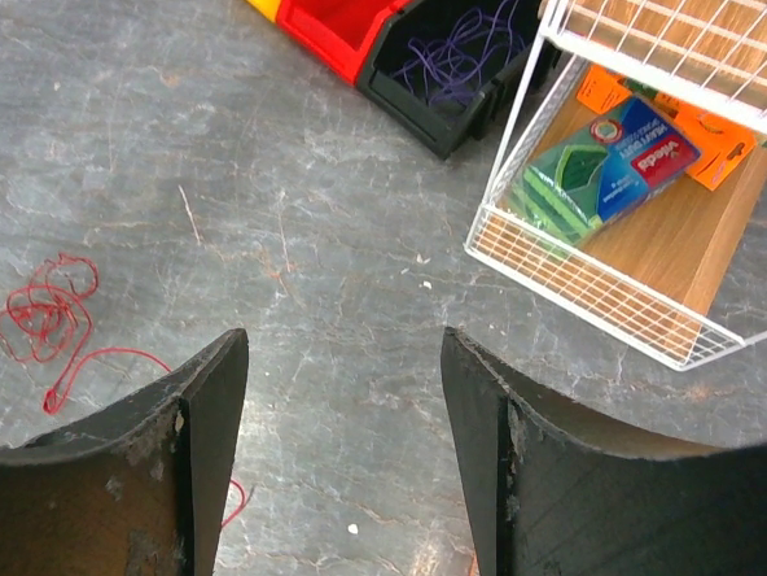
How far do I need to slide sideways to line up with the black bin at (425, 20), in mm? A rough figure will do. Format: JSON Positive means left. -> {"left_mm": -79}
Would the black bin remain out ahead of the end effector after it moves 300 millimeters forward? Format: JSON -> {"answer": true}
